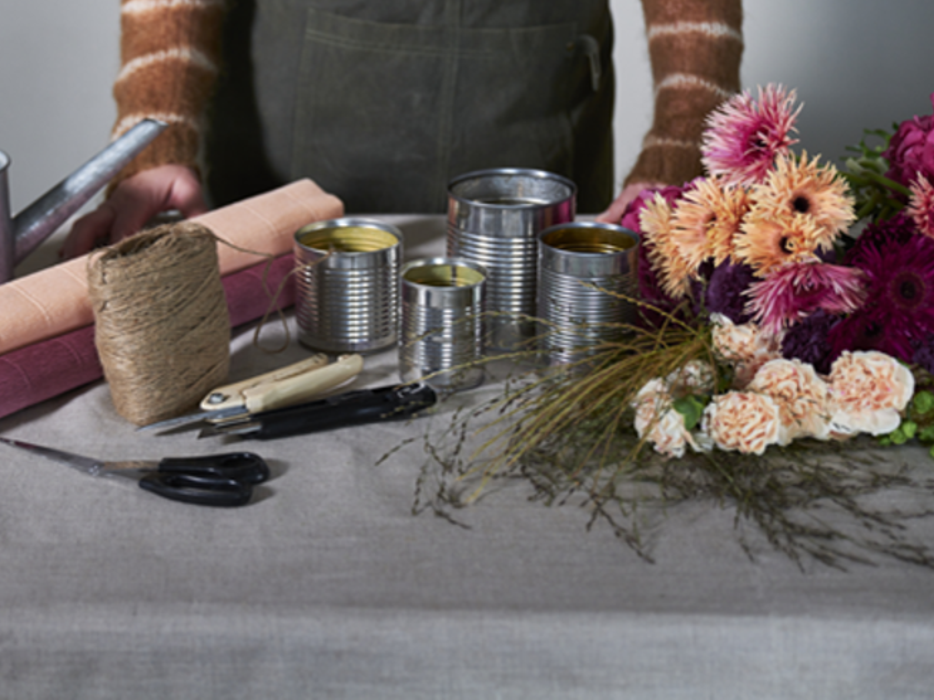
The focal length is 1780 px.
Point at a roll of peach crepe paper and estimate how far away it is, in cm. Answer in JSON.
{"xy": [42, 304], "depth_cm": 129.6}
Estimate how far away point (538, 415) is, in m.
1.181
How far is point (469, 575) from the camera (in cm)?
106.6
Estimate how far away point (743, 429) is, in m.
1.141
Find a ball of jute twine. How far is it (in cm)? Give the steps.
Pixel: (160, 321)
Edge pixels: (158, 419), (161, 225)
Size in the image = √((161 - 158)² + (419 - 225)²) = 194 px
True size ≈ 13.2 cm
Distance from the camera = focal length × true size / size in the image = 1780 × 13.2 / 194 = 121.1 cm
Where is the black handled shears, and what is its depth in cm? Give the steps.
Pixel: (173, 475)
Edge pixels: (2, 441), (264, 481)
Size in the image = √((264 - 2)² + (481 - 441)²) = 265 px
True size ≈ 17.1 cm
Distance from the camera = focal length × true size / size in the image = 1780 × 17.1 / 265 = 114.9 cm
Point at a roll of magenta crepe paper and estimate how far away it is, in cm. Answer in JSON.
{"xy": [19, 379], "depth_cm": 124.1}
